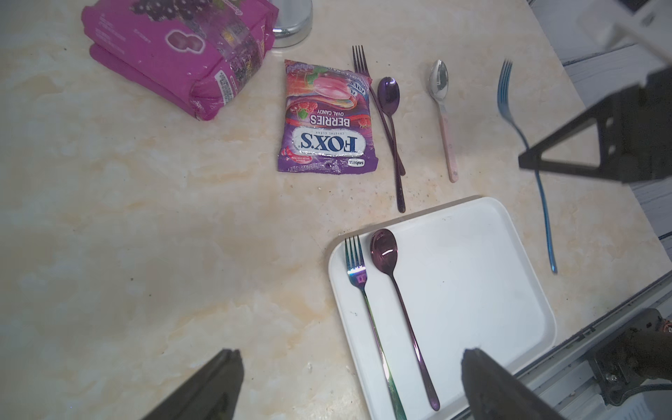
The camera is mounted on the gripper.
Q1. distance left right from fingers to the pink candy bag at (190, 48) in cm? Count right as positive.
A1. -15.5

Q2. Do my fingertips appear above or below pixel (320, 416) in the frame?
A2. above

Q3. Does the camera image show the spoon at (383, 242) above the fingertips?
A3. yes

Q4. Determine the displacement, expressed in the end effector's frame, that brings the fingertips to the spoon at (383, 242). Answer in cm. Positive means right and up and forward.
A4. [5.2, -6.8, 18.1]

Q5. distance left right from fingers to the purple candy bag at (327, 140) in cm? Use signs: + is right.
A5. -1.7

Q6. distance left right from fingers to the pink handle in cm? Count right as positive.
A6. 17.4

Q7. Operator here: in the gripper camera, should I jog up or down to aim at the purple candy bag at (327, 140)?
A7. up

